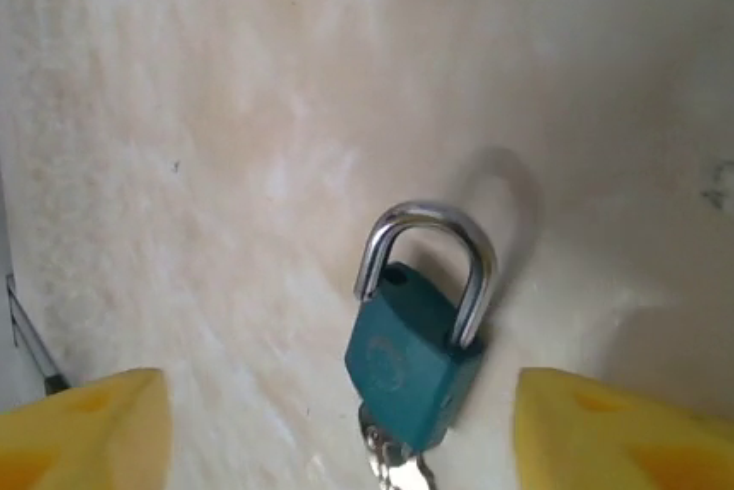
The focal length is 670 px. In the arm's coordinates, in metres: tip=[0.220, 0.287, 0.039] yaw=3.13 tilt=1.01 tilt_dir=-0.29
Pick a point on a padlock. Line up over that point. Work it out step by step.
Padlock: at (415, 350)
Spot straight below the gripper: (480, 349)
Error right in the image ≈ -0.010 m
Error up in the image ≈ -0.003 m
Image right, in the arm's axes = (cos(yaw), sin(yaw)) = (cos(3.13), sin(3.13)) = (-1.000, 0.012)
Image up, in the arm's axes = (-sin(yaw), cos(yaw)) = (-0.012, -1.000)
Move = error right · image right + error up · image up = -0.010 · (-1.000, 0.012) + (-0.003) · (-0.012, -1.000) = (0.010, 0.003) m
Target = tip + move = (0.220, 0.287) + (0.010, 0.003) = (0.230, 0.290) m
Length of the move = √(0.010² + 0.003²) = 0.010 m
Lined up before moving (within 0.02 m)? 0.010 < 0.02, so yes
